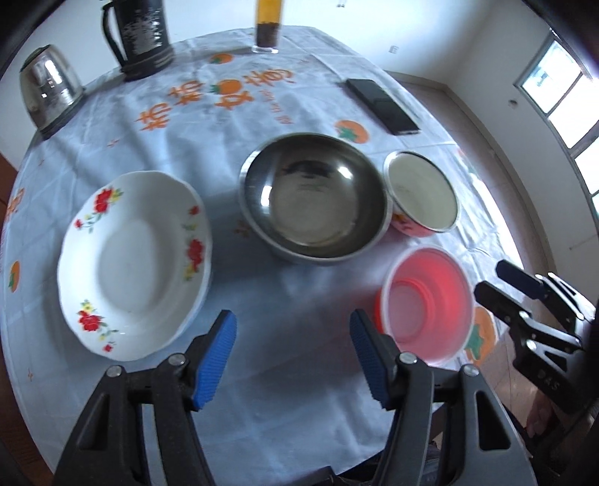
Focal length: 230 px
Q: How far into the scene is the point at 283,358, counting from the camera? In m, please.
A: It's 0.190 m away.
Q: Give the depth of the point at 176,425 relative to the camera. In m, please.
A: 0.043 m.
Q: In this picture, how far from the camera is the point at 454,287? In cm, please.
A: Roughly 19.4 cm from the viewpoint.
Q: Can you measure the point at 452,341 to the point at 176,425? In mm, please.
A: They're about 232 mm apart.
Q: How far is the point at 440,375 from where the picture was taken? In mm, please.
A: The depth is 65 mm.
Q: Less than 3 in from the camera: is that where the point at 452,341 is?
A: No
